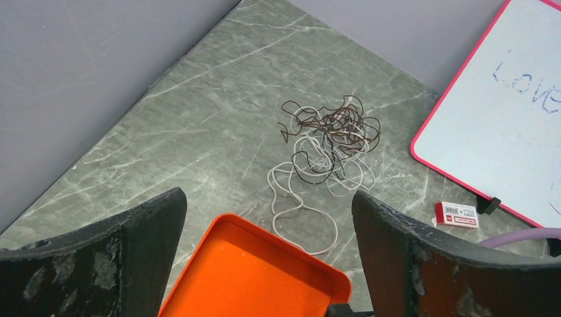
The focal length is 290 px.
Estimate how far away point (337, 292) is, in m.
0.381
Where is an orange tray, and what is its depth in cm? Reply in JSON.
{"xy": [250, 277], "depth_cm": 36.5}
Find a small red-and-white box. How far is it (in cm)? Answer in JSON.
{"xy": [454, 214], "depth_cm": 46.9}
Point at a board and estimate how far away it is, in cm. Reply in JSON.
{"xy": [487, 139], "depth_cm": 47.4}
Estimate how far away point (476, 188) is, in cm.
49.2
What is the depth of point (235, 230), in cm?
38.4
